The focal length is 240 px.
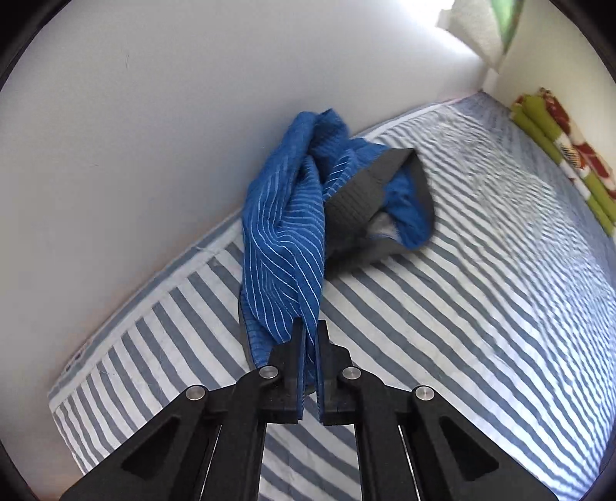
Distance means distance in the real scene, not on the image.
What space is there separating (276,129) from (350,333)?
16.9 centimetres

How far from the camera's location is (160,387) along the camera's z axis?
0.12 meters

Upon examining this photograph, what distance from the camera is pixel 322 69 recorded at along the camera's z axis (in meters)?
0.16

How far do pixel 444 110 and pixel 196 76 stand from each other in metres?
0.51

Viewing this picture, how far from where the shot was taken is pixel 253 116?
150 millimetres

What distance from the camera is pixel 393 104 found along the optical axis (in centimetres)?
27.6

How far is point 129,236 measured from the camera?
0.13m

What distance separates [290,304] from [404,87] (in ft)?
1.16

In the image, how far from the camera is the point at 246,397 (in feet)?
0.20

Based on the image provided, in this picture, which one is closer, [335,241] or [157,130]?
[157,130]

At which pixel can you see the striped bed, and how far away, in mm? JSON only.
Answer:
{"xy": [481, 308], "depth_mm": 171}

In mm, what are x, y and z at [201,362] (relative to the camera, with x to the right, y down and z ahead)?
(-70, 65, 134)

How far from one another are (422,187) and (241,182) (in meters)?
0.16

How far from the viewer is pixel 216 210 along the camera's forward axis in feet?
0.58

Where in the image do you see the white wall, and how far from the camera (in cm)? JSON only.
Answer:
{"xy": [135, 135], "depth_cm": 9.5}

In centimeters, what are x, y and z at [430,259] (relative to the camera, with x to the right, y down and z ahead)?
(10.5, -0.2, 18.8)

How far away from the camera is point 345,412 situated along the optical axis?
0.06 meters

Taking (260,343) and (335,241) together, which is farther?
(335,241)

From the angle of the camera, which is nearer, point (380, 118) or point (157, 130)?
point (157, 130)
